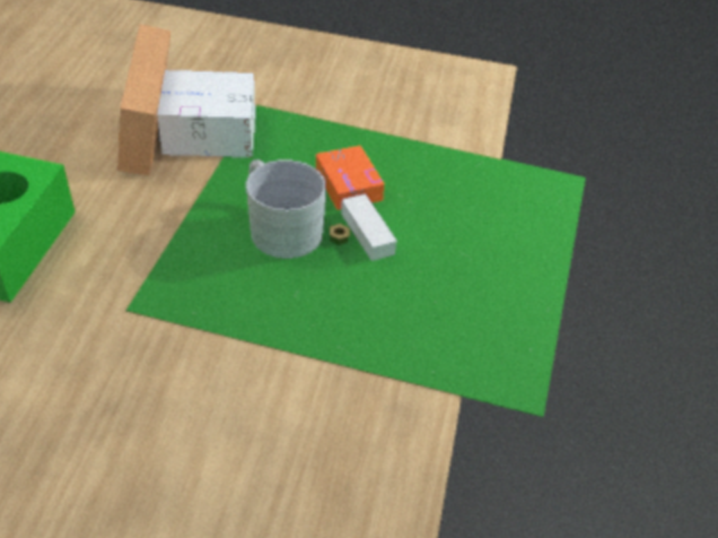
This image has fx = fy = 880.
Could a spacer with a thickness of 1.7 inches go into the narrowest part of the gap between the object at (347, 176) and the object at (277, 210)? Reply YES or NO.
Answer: NO.
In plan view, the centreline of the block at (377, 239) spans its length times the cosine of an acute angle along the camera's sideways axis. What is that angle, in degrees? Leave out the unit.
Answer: 66
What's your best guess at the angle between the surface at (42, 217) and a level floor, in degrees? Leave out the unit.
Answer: 90
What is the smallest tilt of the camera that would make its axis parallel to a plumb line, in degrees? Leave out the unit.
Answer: 46
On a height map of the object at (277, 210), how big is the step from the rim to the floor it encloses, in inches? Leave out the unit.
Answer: 2.2
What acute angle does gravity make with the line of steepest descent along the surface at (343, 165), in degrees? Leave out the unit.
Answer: 90
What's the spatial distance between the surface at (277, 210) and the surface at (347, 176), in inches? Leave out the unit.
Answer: 5.2
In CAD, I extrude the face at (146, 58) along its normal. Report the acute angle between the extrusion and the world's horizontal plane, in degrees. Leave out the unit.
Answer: 79
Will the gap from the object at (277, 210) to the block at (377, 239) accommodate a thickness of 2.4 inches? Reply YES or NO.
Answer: NO.
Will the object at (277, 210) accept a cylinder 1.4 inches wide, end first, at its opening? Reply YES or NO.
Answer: YES.
